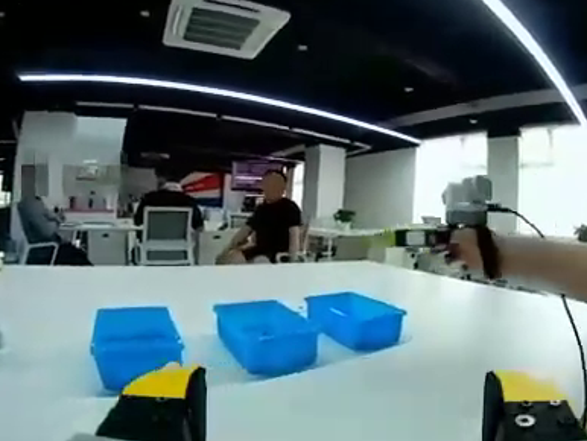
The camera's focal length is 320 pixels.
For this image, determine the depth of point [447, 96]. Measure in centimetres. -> Estimated at 357.0 centimetres.
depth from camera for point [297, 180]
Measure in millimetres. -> 5430 millimetres, roughly.
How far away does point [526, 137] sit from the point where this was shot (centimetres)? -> It's about 388.6 centimetres away.
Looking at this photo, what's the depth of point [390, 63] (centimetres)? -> I'd say 296.6 centimetres.
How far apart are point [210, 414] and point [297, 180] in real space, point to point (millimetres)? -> Best guess: 5219 millimetres.
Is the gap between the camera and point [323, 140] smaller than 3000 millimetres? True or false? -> False
